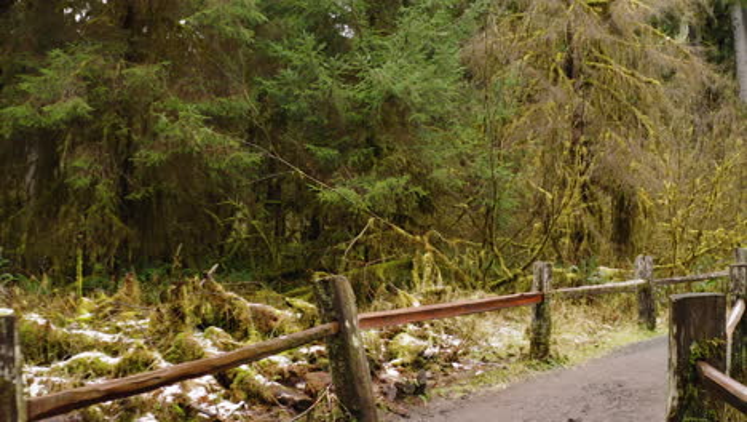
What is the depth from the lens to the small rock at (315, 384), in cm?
578.3
